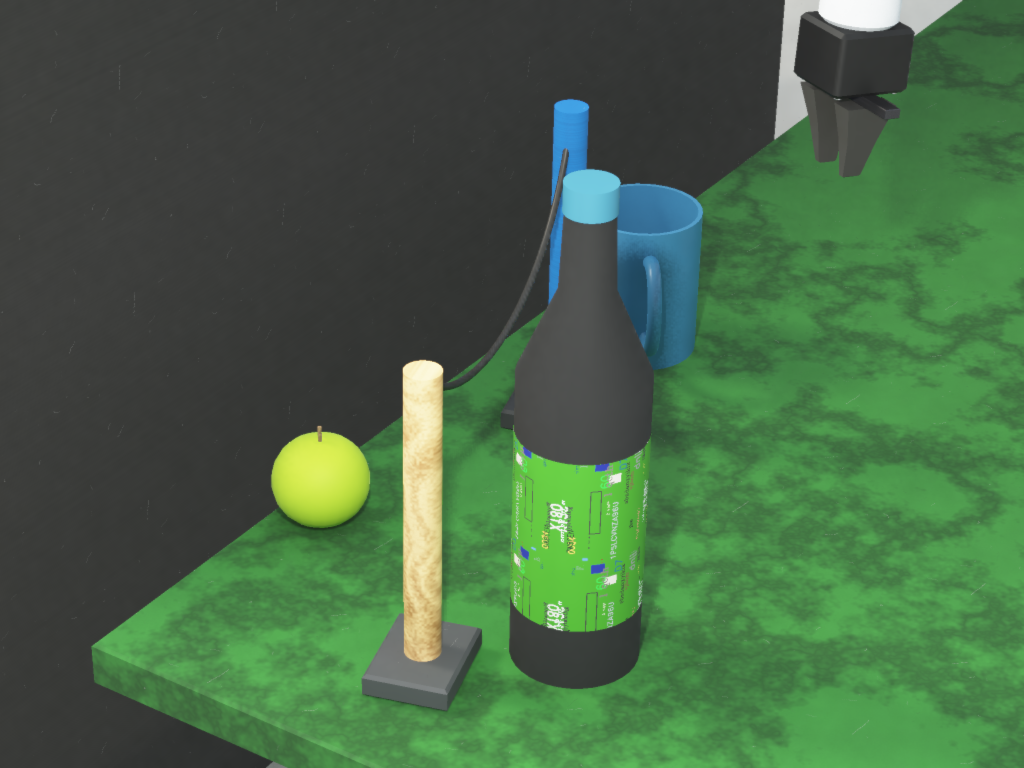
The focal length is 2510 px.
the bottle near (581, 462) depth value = 4.4 ft
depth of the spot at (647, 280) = 5.5 ft
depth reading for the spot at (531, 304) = 8.3 ft
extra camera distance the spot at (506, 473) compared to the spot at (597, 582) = 0.8 ft
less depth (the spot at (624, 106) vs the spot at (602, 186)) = the spot at (602, 186)
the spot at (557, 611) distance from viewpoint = 4.6 ft
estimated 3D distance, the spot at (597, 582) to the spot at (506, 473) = 0.8 ft
